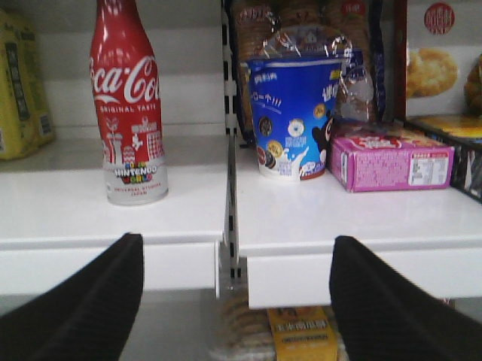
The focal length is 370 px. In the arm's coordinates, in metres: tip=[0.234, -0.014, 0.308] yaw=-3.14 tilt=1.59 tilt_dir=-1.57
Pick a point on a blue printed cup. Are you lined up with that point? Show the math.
Blue printed cup: at (294, 92)
Going straight down, the gripper lands: below the image
Offset right in the image ≈ 0.048 m
Offset up in the image ≈ 0.223 m
Image right, in the arm's axes = (cos(yaw), sin(yaw)) = (cos(-3.14), sin(-3.14)) = (-1.000, -0.002)
Image up, in the arm's axes = (-sin(yaw), cos(yaw)) = (0.002, -1.000)
Move = offset right × image right + offset up × image up = 0.048 × (-1.000, -0.002) + 0.223 × (0.002, -1.000) = (-0.048, -0.223) m
Goal = tip + move = (0.234, -0.014) + (-0.048, -0.223) = (0.186, -0.237) m
Length of the move = √((-0.048)² + (-0.223)²) = 0.228 m
Lined up (within 0.02 m)? 0.228 ≥ 0.02, so no
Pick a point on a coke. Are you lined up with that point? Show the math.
Coke: at (124, 77)
Going straight down, the gripper lands: below the image
Offset right in the image ≈ -0.085 m
Offset up in the image ≈ 0.186 m
Image right, in the arm's axes = (cos(yaw), sin(yaw)) = (cos(-3.14), sin(-3.14)) = (-1.000, -0.002)
Image up, in the arm's axes = (-sin(yaw), cos(yaw)) = (0.002, -1.000)
Move = offset right × image right + offset up × image up = -0.085 × (-1.000, -0.002) + 0.186 × (0.002, -1.000) = (0.085, -0.186) m
Goal = tip + move = (0.234, -0.014) + (0.085, -0.186) = (0.319, -0.200) m
Length of the move = √(0.085² + (-0.186)²) = 0.205 m
Lined up (within 0.02 m)? 0.205 ≥ 0.02, so no
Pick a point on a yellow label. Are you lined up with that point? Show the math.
Yellow label: at (303, 335)
Going straight down, the gripper lands: below the image
Offset right in the image ≈ 0.069 m
Offset up in the image ≈ 0.250 m
Image right, in the arm's axes = (cos(yaw), sin(yaw)) = (cos(-3.14), sin(-3.14)) = (-1.000, -0.002)
Image up, in the arm's axes = (-sin(yaw), cos(yaw)) = (0.002, -1.000)
Move = offset right × image right + offset up × image up = 0.069 × (-1.000, -0.002) + 0.250 × (0.002, -1.000) = (-0.069, -0.250) m
Goal = tip + move = (0.234, -0.014) + (-0.069, -0.250) = (0.165, -0.264) m
Length of the move = √((-0.069)² + (-0.250)²) = 0.259 m
Lined up (within 0.02 m)? 0.259 ≥ 0.02, so no
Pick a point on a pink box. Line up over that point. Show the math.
Pink box: at (401, 159)
Going straight down, the gripper lands: below the image
Offset right in the image ≈ 0.133 m
Offset up in the image ≈ 0.190 m
Image right, in the arm's axes = (cos(yaw), sin(yaw)) = (cos(-3.14), sin(-3.14)) = (-1.000, -0.002)
Image up, in the arm's axes = (-sin(yaw), cos(yaw)) = (0.002, -1.000)
Move = offset right × image right + offset up × image up = 0.133 × (-1.000, -0.002) + 0.190 × (0.002, -1.000) = (-0.133, -0.190) m
Goal = tip + move = (0.234, -0.014) + (-0.133, -0.190) = (0.101, -0.204) m
Length of the move = √((-0.133)² + (-0.190)²) = 0.232 m
Lined up to begin with (within 0.02 m)? 0.232 ≥ 0.02, so no
